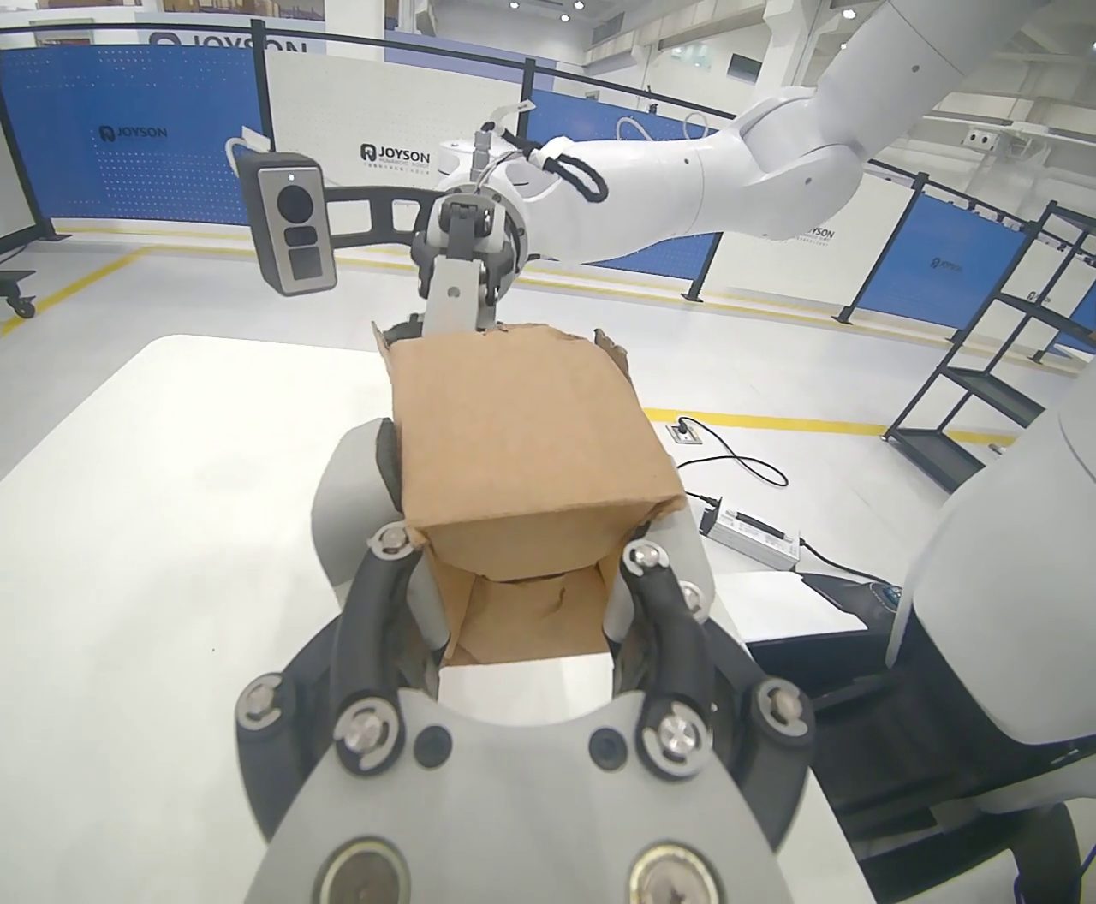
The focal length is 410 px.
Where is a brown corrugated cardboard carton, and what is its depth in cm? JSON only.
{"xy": [534, 460], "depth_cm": 9.9}
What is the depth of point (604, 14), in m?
4.736
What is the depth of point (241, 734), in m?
0.065
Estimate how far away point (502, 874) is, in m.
0.047
